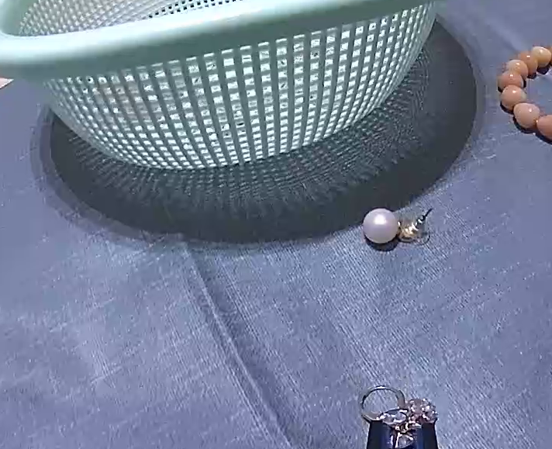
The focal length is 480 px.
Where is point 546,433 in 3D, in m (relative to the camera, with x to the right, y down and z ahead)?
(0.071, 0.055, 0.104)

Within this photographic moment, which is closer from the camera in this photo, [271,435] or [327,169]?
[271,435]

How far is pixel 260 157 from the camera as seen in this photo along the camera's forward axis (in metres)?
0.17

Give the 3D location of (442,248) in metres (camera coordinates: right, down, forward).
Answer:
(0.054, 0.007, 0.150)

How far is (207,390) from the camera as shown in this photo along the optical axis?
0.13 meters

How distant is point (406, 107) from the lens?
194 millimetres

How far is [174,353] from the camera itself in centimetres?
13.6

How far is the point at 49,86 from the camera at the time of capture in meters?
0.13

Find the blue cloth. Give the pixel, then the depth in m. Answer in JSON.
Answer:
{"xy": [89, 359], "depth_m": 0.139}

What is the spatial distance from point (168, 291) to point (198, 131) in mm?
50

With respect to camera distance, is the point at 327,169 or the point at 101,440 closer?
the point at 101,440

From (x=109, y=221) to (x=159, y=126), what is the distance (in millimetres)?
47

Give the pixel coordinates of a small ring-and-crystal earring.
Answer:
(399, 415)

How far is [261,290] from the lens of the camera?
14.6 cm

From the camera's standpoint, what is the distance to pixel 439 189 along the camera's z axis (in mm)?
166

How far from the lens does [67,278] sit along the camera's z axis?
15.9cm

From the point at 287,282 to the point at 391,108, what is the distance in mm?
92

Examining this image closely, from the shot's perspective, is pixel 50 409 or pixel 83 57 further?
pixel 50 409

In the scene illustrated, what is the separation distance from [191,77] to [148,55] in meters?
0.02
